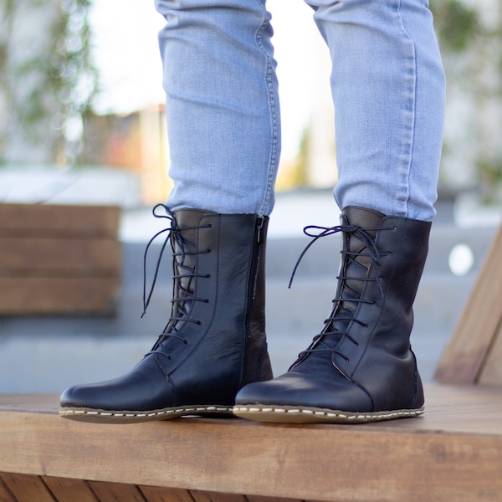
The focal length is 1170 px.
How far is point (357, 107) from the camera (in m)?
1.485
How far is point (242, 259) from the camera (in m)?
1.580
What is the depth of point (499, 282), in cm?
214.0
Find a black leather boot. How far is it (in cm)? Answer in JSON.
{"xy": [356, 334], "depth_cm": 148.5}
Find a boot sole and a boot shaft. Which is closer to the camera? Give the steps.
Boot sole: pixel (317, 414), depth ≈ 137.5 cm
Boot shaft: pixel (217, 296), depth ≈ 156.2 cm
Depths: 137.5 < 156.2
Closer: boot sole
